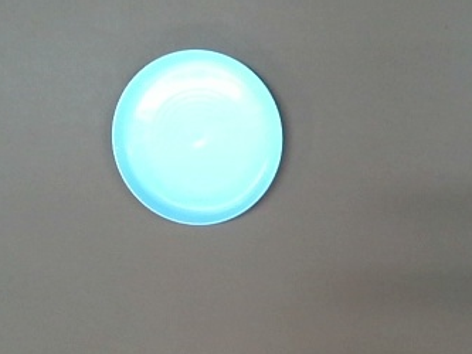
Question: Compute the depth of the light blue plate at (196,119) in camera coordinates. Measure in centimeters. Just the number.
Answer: 59.6

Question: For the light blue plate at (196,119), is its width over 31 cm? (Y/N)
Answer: N

